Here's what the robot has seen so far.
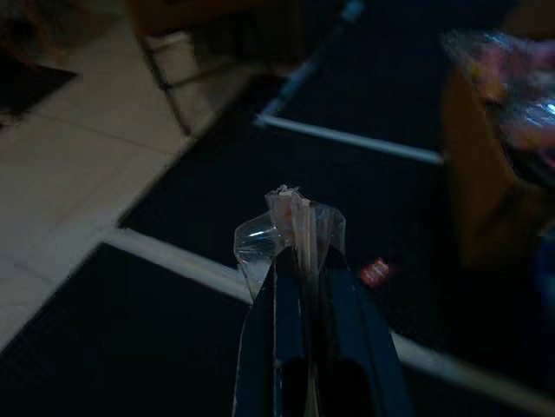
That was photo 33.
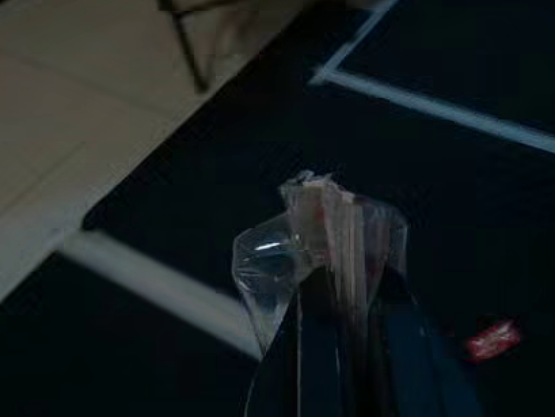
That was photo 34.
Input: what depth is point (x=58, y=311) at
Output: 0.985 m
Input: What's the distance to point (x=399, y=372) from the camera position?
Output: 0.074 m
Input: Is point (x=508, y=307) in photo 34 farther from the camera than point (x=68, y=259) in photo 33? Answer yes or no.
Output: No
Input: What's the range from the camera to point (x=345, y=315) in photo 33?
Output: 0.074 m
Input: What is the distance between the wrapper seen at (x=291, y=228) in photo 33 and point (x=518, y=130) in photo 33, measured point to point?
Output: 0.686 m
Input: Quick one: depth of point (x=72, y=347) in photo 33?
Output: 0.877 m
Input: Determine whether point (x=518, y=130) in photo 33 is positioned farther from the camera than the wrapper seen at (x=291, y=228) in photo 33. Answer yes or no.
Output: Yes
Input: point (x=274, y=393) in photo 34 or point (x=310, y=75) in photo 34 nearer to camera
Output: Point (x=274, y=393) in photo 34
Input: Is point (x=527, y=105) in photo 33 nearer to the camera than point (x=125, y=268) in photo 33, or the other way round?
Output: Point (x=527, y=105) in photo 33
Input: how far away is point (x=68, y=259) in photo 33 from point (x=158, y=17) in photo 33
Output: 0.755 m
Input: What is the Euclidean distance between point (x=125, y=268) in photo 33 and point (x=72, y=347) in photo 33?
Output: 0.224 m
